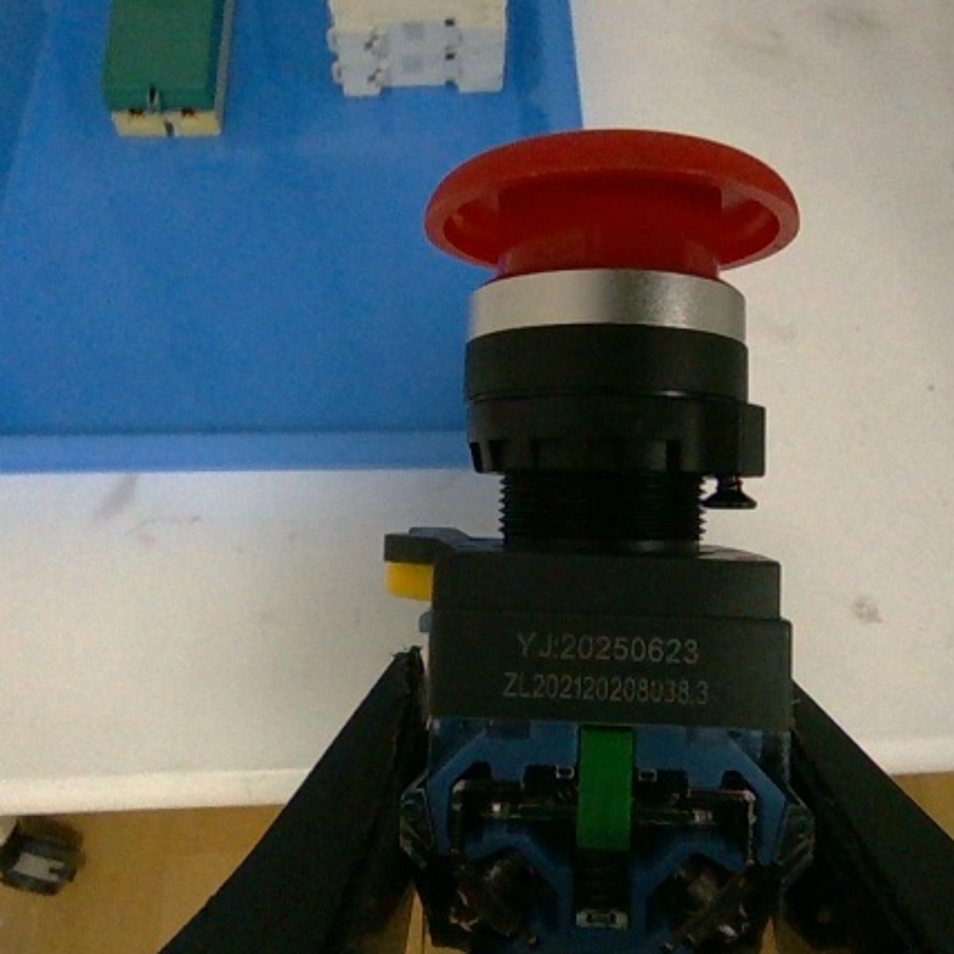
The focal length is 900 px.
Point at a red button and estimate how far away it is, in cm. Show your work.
Location: (611, 215)
Edge pixels: (430, 201), (796, 205)
Span in pixels = √((796 - 430)² + (205 - 201)²) = 366 px
Real span ≈ 3.2 cm
Distance = focal length × real span / span in pixels = 900 × 3.2 / 366 = 7.9 cm
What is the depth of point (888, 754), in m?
0.299
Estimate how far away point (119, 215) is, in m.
0.368
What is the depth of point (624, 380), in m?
0.075
